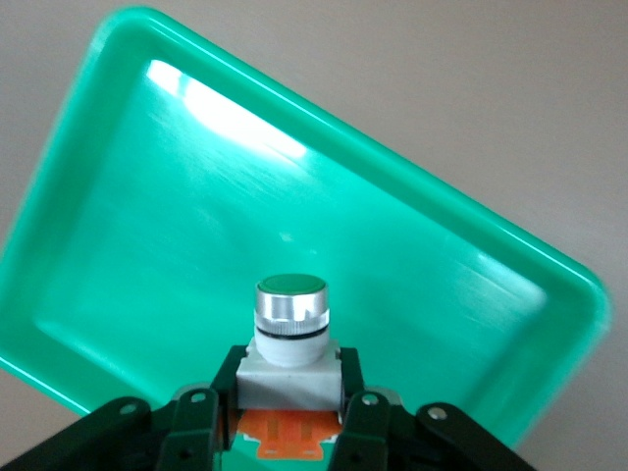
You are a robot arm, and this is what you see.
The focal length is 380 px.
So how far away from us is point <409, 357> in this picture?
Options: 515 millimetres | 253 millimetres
253 millimetres
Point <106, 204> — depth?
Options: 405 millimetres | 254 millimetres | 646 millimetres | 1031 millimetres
254 millimetres
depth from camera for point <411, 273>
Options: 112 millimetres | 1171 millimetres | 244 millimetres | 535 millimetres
244 millimetres
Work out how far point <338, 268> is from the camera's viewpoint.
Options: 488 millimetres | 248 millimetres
248 millimetres
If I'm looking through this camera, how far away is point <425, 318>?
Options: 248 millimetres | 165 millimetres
248 millimetres
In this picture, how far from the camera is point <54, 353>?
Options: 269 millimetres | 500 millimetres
269 millimetres
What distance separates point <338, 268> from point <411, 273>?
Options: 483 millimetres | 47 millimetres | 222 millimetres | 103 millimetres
47 millimetres
